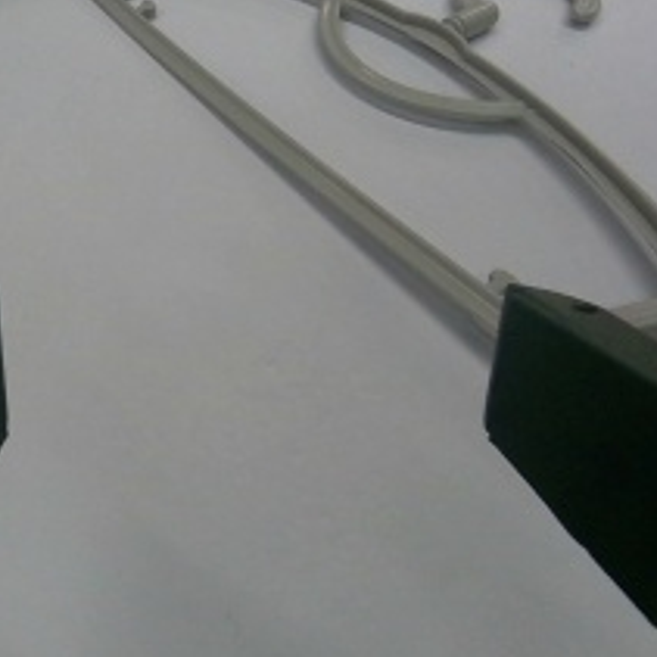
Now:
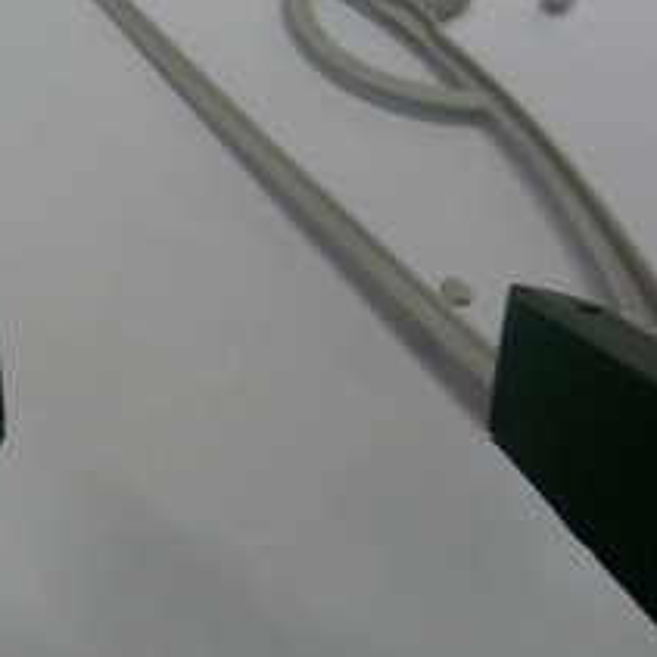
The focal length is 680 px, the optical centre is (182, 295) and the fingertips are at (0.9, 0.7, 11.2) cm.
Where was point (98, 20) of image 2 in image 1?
[143, 62]
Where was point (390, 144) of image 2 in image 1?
[427, 154]
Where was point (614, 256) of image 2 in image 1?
out of view
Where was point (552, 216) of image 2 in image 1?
[594, 210]
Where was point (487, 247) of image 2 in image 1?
[531, 242]
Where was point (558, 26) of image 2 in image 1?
[585, 39]
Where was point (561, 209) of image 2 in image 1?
[602, 203]
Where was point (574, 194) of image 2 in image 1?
[614, 188]
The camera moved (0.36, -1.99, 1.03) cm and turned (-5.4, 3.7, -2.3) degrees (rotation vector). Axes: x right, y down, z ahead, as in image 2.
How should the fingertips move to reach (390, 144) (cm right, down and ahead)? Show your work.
Match in image 1: (427, 154)
Lens distortion: small
With the camera's turn undone = (427, 154) rotated by (5.4, -3.7, 2.3) degrees = (390, 99)
Disparity in y = 99 - 144 = -45 px
Pixels from centre = 99 - 295 = -196 px
Depth = (focal length × move down - pixels from centre × move ahead) / disparity = (680 × (-1.99) - (-196) × 1.03) / (-45) = (-1353.2 - (-201.88)) / (-45) = -1151.32 / (-45) = 25.6 cm
Right of the camera = (x - centre x) × depth / focal length = (390 - 182) × 25.6 / 680 = 7.8 cm
Down from the camera = (y - centre y) × depth / focal length = (144 - 295) × 25.6 / 680 = -5.7 cm
From the fingertips = (right, down, depth) - fingertips = (7.8, -5.7, 25.6) - (0.9, 0.7, 11.2) = (6.9, -6.4, 14.4) cm
If I closed now, would that point be between the fingertips? no
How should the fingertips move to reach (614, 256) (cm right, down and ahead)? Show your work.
Match in image 1: out of view, so can't triangulate
Depth by eye ≈ 22.7 cm
Right of the camera ≈ 14.6 cm
Down from the camera ≈ -1.3 cm
From the fingertips = (right, down, depth) - fingertips = (14.6, -1.3, 22.7) - (0.9, 0.7, 11.2) = (13.7, -2.0, 11.5) cm
If I closed now, would that point be between the fingertips? no
